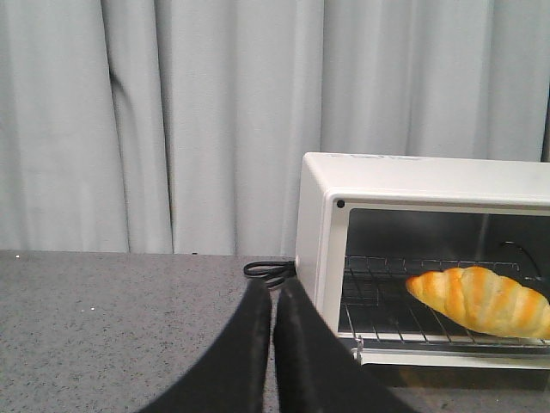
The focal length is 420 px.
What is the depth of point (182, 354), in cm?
47.5
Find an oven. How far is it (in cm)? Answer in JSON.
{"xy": [407, 206], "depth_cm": 40.4}
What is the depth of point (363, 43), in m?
0.660
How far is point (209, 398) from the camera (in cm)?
6.2
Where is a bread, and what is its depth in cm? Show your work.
Pixel: (485, 301)
Edges: (469, 329), (492, 272)
Size in the image = √((492 − 469)² + (329 − 272)²) = 61 px
True size ≈ 6.0 cm
Distance = focal length × true size ÷ size in the image = 420 × 6.0 ÷ 61 = 41.3 cm
